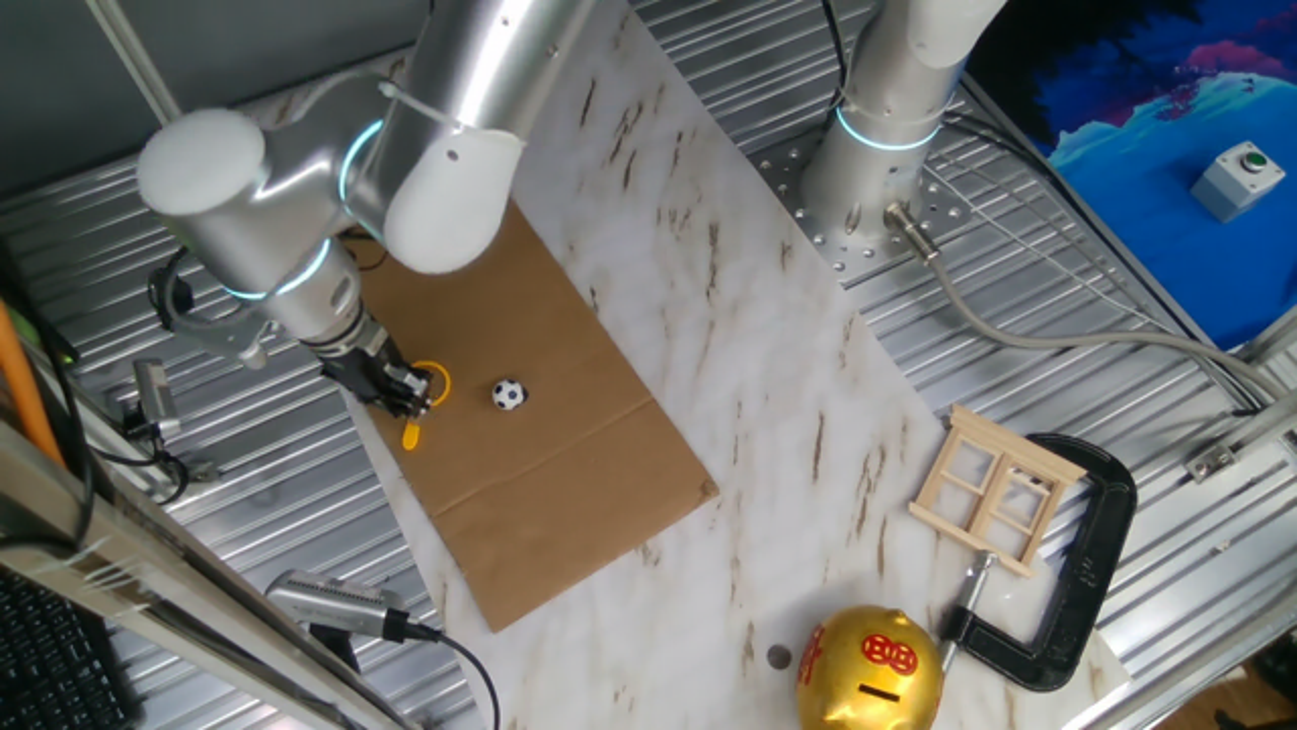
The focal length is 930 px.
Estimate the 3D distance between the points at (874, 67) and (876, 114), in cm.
5.8
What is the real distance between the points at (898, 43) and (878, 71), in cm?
4.6
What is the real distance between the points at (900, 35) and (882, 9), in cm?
3.5
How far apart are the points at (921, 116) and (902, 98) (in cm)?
4.0
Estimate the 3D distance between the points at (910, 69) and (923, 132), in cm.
10.9
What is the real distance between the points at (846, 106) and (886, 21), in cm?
13.2
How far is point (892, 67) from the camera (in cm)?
98.0
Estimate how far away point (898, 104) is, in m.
1.017
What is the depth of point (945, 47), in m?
0.944
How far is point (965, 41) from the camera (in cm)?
95.1
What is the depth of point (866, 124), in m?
1.060
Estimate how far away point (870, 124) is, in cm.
105.6
